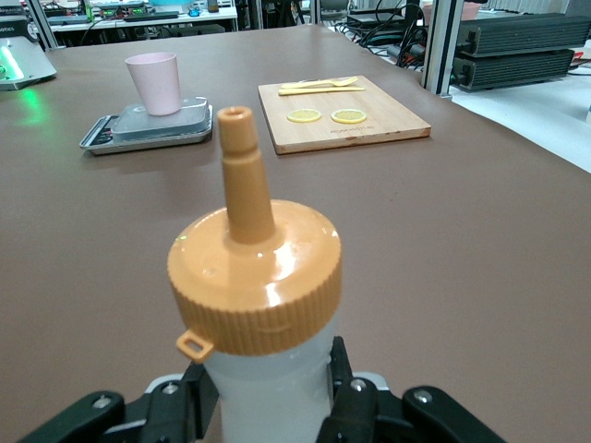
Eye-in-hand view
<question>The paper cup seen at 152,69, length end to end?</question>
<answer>Roughly 10.5 cm.</answer>
